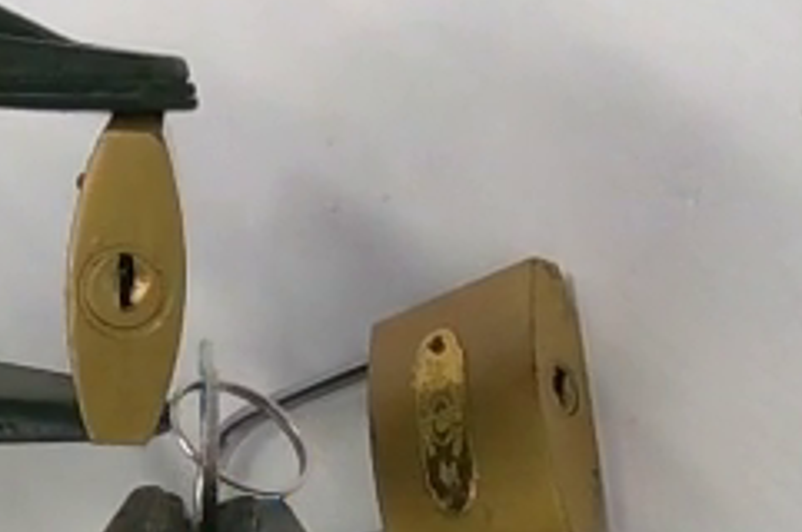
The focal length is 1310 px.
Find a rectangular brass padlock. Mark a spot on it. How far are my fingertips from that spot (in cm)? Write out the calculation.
Where the fingertips would meet: at (209, 513), depth ~ 14.9 cm
Rectangular brass padlock: at (480, 394), depth ~ 25.5 cm
Forward = object depth - fingertip depth = 25.5 - 14.9 = 10.6 cm
Right of the fingertips ~ 5.1 cm
Down from the fingertips ~ -1.0 cm
Total distance = sqrt(forward**2 + right**2 + down**2) = sqrt(10.6**2 + 5.1**2 + (-1.0)**2) = 11.8 cm
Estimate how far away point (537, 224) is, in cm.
27.2
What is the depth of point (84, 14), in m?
0.438
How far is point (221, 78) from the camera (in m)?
0.370
